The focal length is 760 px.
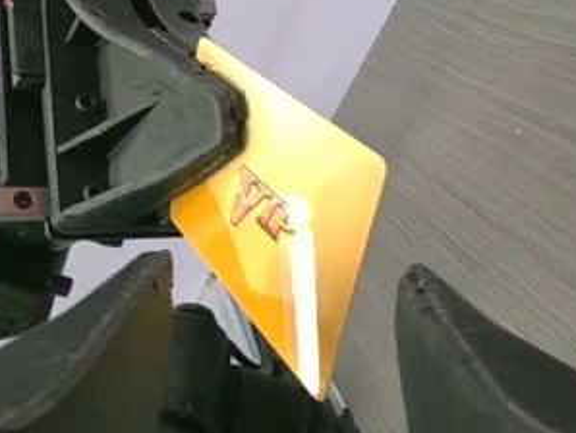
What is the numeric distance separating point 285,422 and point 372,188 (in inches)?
15.98

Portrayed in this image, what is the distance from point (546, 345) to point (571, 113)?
0.136 meters

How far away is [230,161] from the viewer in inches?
7.07

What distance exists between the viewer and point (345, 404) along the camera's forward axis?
0.521m

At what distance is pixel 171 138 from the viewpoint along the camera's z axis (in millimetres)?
197

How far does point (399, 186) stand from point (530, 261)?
166 millimetres

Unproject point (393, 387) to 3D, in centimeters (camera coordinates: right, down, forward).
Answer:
(6.6, 10.7, 48.0)

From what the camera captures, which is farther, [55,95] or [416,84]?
[416,84]

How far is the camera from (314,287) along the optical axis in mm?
149

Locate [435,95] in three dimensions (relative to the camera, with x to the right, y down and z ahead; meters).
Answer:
(0.112, -0.091, 0.567)

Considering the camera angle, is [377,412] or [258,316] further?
[377,412]

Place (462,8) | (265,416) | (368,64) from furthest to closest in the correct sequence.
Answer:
(368,64) → (462,8) → (265,416)

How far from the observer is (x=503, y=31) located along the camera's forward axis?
0.518m

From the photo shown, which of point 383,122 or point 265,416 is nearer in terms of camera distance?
point 265,416

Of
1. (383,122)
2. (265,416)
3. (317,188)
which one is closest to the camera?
(317,188)

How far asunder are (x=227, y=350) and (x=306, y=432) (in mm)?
81

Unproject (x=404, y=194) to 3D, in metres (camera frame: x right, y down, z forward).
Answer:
(0.085, -0.016, 0.552)

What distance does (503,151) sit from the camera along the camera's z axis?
0.469 meters

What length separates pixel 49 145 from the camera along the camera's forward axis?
234 mm

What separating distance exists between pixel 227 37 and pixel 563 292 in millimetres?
431

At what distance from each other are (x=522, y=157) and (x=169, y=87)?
30.8 centimetres

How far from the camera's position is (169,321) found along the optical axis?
143mm

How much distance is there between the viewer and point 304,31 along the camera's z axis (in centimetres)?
72.3
